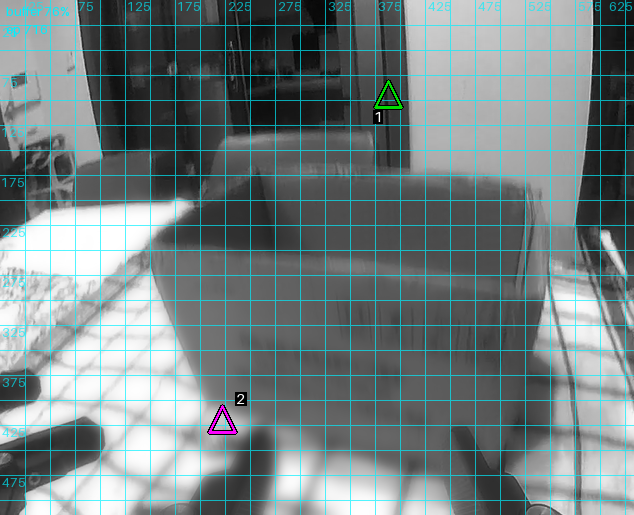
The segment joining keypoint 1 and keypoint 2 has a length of 125 cm.
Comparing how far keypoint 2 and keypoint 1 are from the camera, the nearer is keypoint 2.
